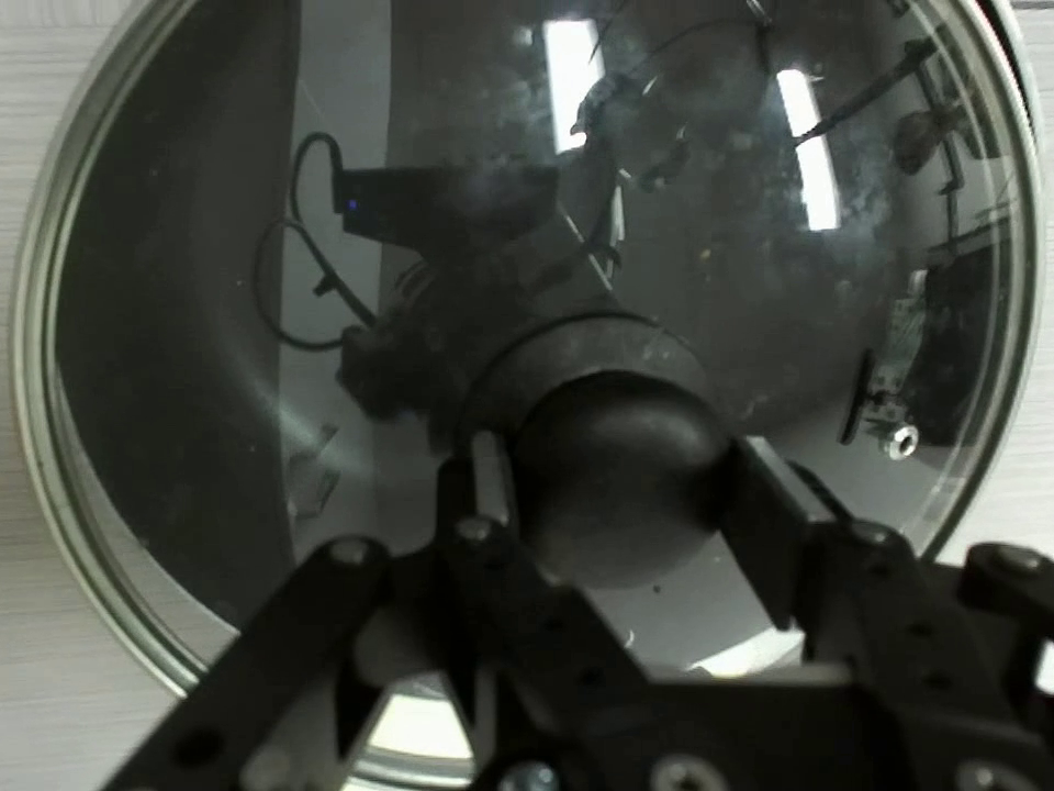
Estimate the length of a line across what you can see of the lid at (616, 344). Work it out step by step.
Actual size ≈ 26.3 cm
Edges: (15, 344), (1028, 344)
Apparent size = 1028 − 15 = 1013 px
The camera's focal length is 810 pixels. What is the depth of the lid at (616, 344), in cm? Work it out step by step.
Distance = focal length × actual size ÷ apparent size = 810 × 26.3 ÷ 1013 = 21.0 cm
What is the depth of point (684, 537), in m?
0.164
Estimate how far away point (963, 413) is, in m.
0.229
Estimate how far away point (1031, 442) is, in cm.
38.0
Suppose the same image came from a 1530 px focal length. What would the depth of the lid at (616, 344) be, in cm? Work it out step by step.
Distance = focal length × actual size ÷ apparent size = 1530 × 26.3 ÷ 1013 = 39.7 cm
